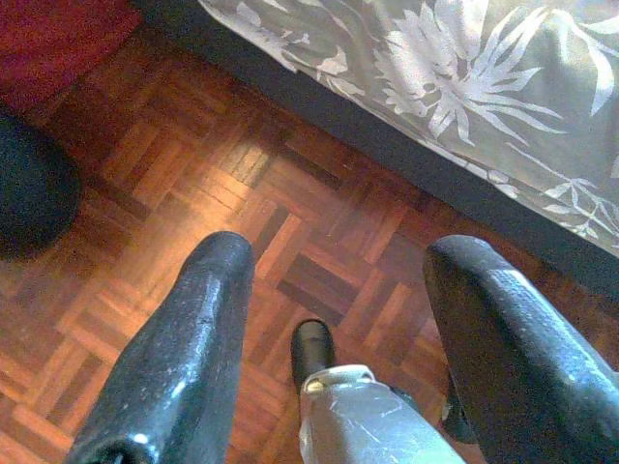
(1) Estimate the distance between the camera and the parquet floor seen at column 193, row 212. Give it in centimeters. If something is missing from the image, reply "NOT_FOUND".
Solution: 68.1 centimetres
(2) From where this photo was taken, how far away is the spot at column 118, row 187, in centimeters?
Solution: 68.1 centimetres
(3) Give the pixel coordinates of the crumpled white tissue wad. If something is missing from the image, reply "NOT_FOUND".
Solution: NOT_FOUND
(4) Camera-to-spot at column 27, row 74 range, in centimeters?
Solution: 60.1 centimetres
